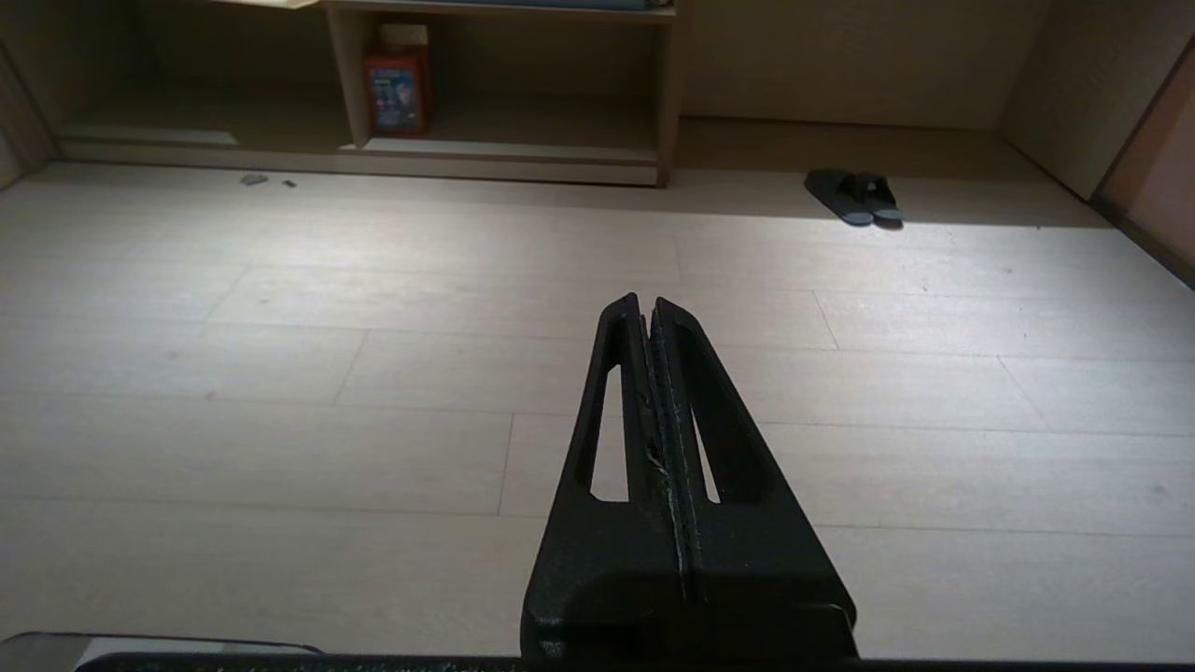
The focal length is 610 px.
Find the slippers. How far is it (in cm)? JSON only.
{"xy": [855, 195], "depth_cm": 160.5}
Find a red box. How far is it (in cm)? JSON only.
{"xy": [396, 90], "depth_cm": 157.6}
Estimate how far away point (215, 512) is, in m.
0.827
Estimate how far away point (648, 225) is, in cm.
148.0
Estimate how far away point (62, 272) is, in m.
1.225
